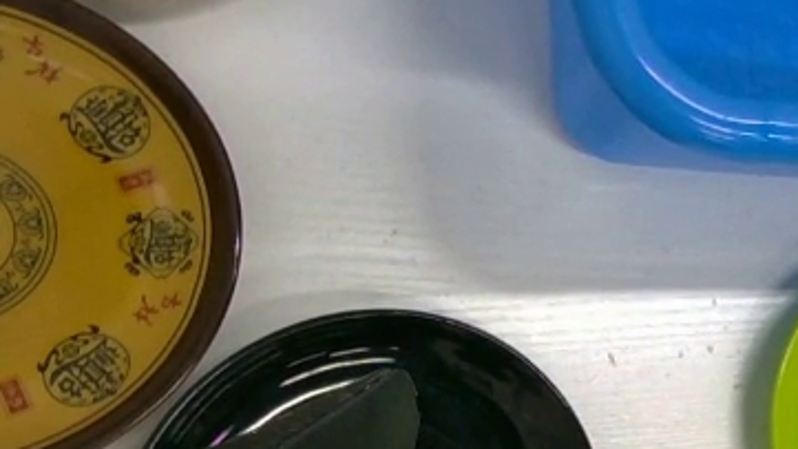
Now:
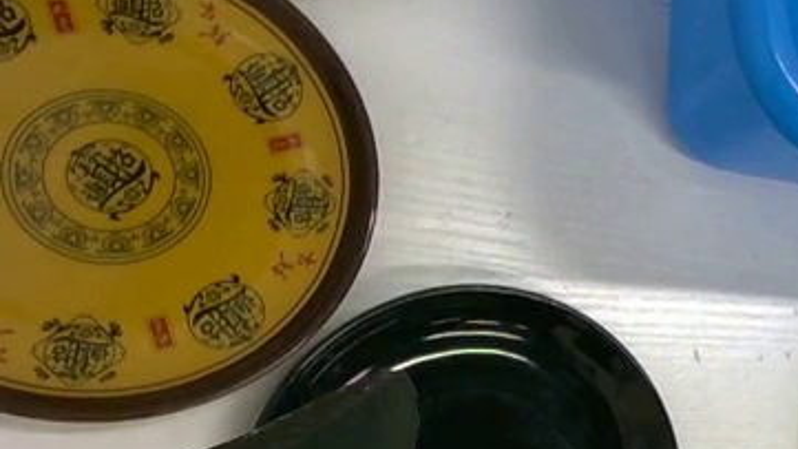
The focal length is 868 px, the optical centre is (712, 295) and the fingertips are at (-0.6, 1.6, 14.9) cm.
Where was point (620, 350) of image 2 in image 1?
[522, 363]
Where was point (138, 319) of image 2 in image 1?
out of view
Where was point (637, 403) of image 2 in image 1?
[547, 416]
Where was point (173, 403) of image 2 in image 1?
out of view
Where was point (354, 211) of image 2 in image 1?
[218, 245]
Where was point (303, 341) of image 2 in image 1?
[174, 388]
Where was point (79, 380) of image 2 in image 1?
out of view
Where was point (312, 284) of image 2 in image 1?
[179, 327]
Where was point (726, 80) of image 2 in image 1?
[591, 73]
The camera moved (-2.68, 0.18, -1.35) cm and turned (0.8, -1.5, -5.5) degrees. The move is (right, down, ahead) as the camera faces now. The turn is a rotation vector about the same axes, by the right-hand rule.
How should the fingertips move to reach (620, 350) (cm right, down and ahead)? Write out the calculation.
In image 1: (522, 363)
Lens distortion: small
Without the rotation = (522, 363) rotated by (-0.8, 1.5, 5.5) degrees = (539, 357)
Shift in x = 539 - 620 = -81 px
Pixels from centre = 539 - 712 = -173 px
Depth = (focal length * move right - pixels from centre * move ahead) / shift = (868 * (-2.68) - (-173) * (-1.35)) / (-81) = (-2326.24 - 233.55) / (-81) = -2559.79 / (-81) = 31.6 cm
Right of the camera = (x - centre x) * depth / focal length = (620 - 712) * 31.6 / 868 = -3.3 cm
Down from the camera = (y - centre y) * depth / focal length = (350 - 295) * 31.6 / 868 = 2.0 cm
From the fingertips = (right, down, depth) - fingertips = (-3.3, 2.0, 31.6) - (-0.6, 1.6, 14.9) = (-2.7, 0.4, 16.7) cm
Between the fingers? no
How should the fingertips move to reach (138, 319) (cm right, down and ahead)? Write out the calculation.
In image 1: out of view, so can't triangulate
Depth by eye: about 26.4 cm
Right of the camera: about -17.7 cm
Down from the camera: about 0.7 cm
From the fingertips = (right, down, depth) - fingertips = (-17.7, 0.7, 26.4) - (-0.6, 1.6, 14.9) = (-17.1, -0.9, 11.5) cm
Between the fingers? no
